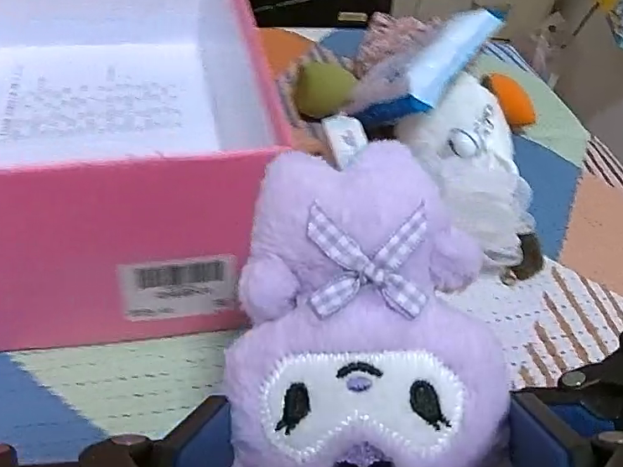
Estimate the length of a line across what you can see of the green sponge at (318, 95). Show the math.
Physical size ≈ 4.3 cm
Edges: (307, 118), (334, 63)
Apparent size = sqrt((334 - 307)^2 + (118 - 63)^2) = 61 px
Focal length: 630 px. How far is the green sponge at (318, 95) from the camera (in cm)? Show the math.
Depth = focal length * physical size / apparent size = 630 * 4.3 / 61 = 44.4 cm
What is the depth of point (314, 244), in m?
0.155
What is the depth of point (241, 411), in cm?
15.0
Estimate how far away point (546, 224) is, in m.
0.406
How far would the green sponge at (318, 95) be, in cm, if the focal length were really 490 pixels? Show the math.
Depth = focal length * physical size / apparent size = 490 * 4.3 / 61 = 34.5 cm
